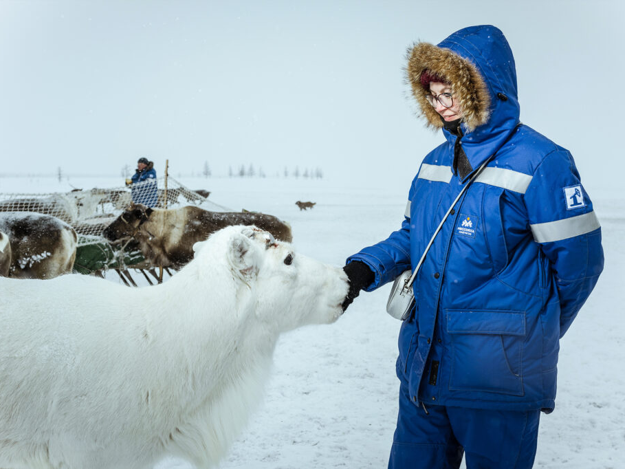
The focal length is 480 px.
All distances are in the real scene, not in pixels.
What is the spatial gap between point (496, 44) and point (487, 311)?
0.94 meters

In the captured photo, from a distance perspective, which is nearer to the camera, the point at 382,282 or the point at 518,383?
the point at 518,383

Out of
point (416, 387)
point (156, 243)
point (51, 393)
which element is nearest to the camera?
point (51, 393)

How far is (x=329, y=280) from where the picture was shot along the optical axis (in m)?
1.86

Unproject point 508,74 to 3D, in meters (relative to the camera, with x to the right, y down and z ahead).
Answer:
(0.70, -0.57, 1.70)

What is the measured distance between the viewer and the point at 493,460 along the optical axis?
1696mm

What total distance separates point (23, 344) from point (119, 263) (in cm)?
563

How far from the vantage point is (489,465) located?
5.65 feet

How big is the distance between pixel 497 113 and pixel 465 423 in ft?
3.66

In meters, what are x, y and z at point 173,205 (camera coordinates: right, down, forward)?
(-2.82, -0.59, 9.89)

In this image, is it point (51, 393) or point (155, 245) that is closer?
point (51, 393)

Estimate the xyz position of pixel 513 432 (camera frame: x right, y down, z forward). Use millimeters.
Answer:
(714, 703, 1692)

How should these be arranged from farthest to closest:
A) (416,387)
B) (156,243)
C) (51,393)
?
(156,243) > (416,387) > (51,393)

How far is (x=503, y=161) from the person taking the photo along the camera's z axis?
165 centimetres

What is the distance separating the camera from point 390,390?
154 inches

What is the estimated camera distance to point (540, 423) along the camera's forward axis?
3.42 metres

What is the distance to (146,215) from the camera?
6841 mm

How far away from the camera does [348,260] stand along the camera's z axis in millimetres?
2037

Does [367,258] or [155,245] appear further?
[155,245]

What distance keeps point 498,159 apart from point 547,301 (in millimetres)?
521

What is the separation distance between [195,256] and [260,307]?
1.11 ft

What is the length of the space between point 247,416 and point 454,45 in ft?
5.24

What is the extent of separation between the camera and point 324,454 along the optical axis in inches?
117
